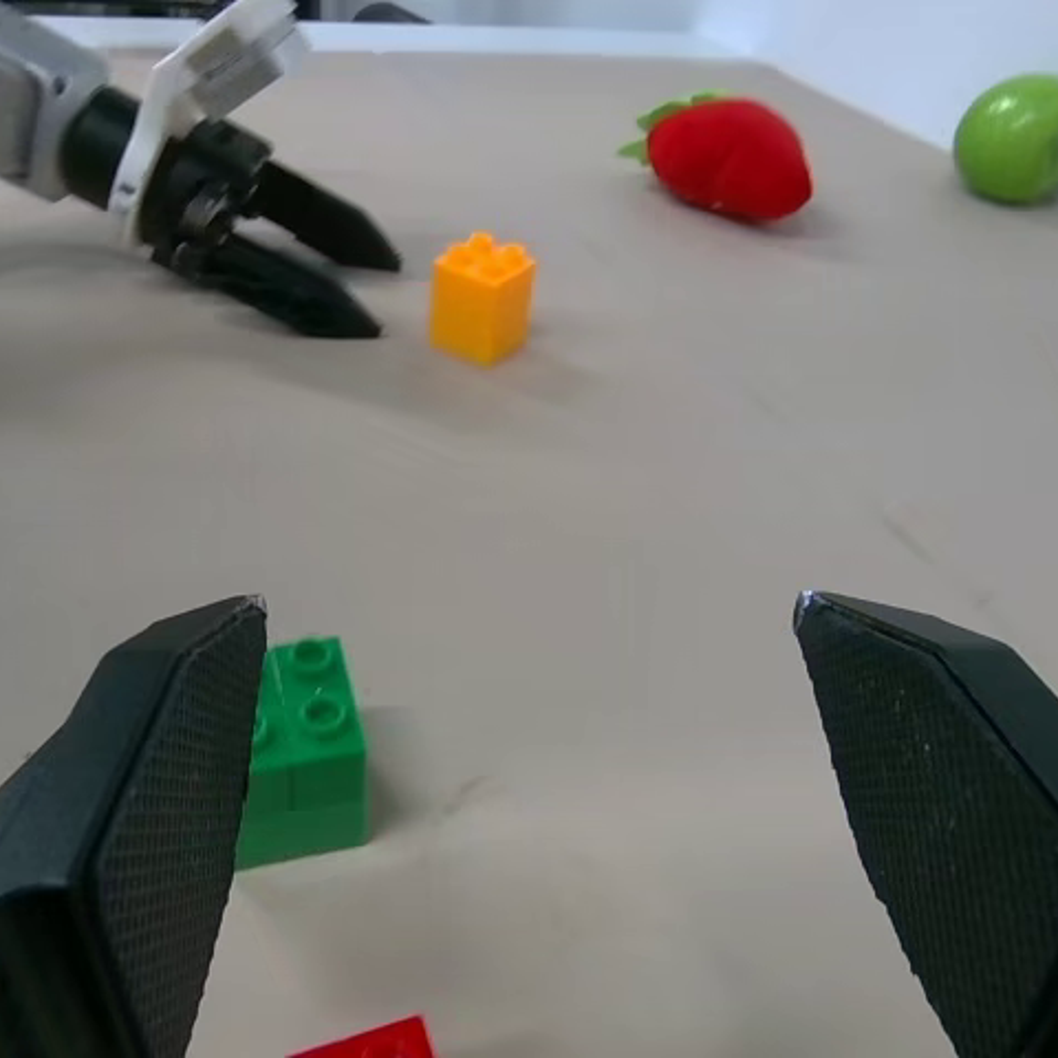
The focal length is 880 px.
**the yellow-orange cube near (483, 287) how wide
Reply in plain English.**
Around 0.040 m across.

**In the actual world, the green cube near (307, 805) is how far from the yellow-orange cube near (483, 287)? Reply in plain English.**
They're about 0.223 m apart.

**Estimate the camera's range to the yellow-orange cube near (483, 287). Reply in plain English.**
It's 0.337 m away.

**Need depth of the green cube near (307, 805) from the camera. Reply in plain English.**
I'd estimate 0.176 m.

